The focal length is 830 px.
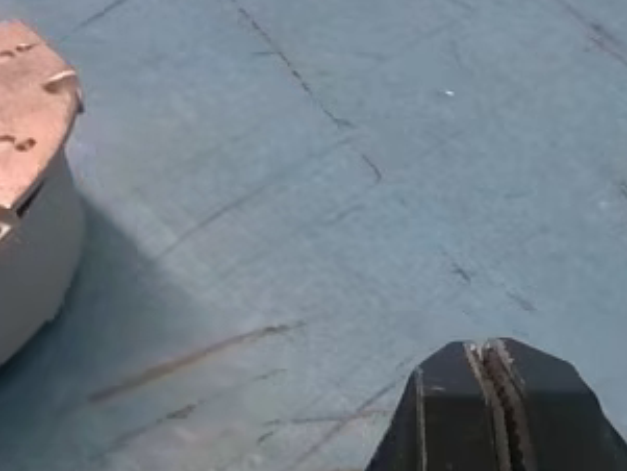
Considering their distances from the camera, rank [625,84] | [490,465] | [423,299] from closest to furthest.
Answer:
[490,465] < [423,299] < [625,84]

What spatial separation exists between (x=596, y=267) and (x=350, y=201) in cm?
5.9

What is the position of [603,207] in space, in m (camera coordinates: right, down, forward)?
(0.071, -0.007, 0.196)

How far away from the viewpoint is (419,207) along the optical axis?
195mm

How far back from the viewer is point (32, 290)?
0.496ft

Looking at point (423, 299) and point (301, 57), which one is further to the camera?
point (301, 57)

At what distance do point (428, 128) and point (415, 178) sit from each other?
0.021 metres

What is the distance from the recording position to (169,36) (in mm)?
241

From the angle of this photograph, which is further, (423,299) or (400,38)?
(400,38)

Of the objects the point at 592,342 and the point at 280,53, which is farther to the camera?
the point at 280,53

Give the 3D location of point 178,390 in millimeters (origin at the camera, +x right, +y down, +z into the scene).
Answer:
(-25, 29, 157)

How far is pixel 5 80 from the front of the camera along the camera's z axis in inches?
6.18

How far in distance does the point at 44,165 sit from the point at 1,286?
2.2cm

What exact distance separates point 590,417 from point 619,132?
0.534 feet

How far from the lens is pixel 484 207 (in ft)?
0.640

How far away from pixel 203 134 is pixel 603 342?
0.110m

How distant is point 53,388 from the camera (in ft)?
0.518

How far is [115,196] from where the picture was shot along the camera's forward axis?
0.638 ft

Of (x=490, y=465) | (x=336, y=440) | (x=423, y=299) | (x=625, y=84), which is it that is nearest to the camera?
(x=490, y=465)

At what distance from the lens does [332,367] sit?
0.160m

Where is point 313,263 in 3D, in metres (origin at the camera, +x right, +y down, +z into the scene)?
(0.000, 0.006, 0.180)

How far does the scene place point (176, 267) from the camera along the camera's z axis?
0.179 meters

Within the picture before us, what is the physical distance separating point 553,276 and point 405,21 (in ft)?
0.345
